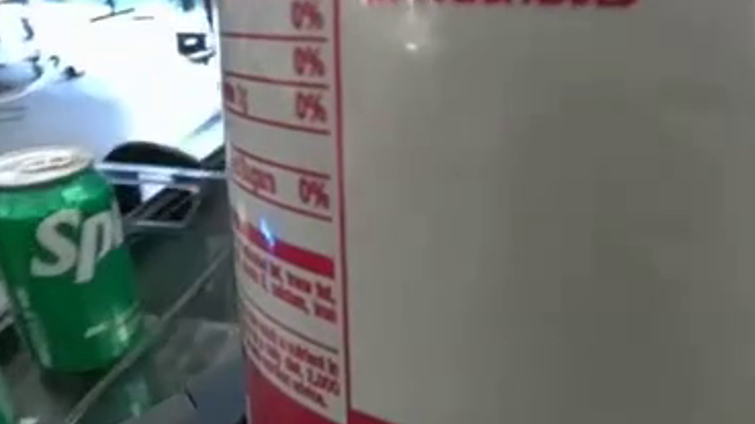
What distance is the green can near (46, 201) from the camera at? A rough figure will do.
The green can near (46, 201) appears at a camera distance of 13 in.
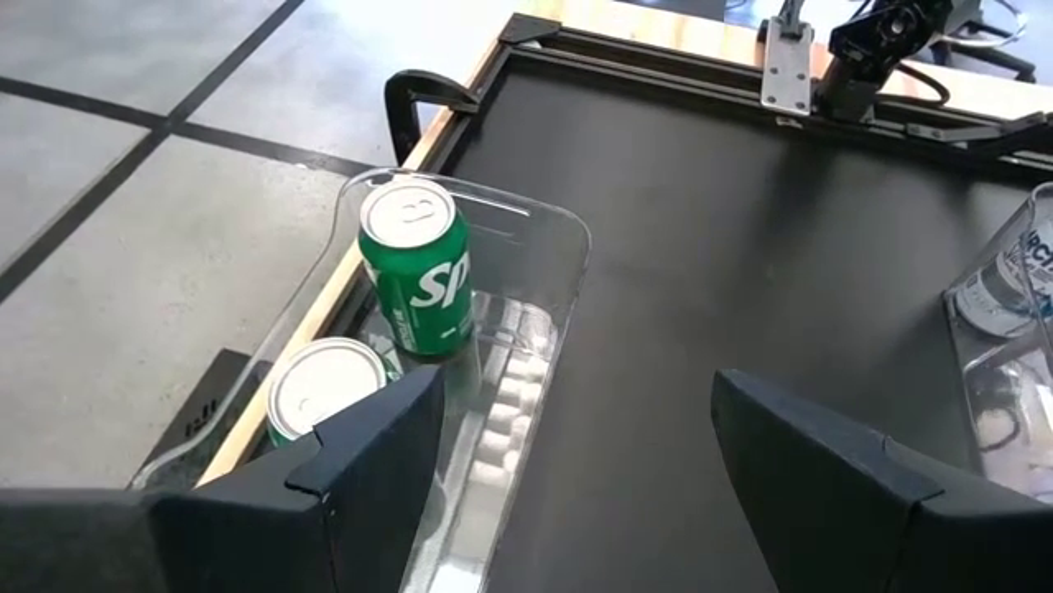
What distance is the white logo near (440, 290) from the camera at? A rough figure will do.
The white logo near (440, 290) appears at a camera distance of 13 in.
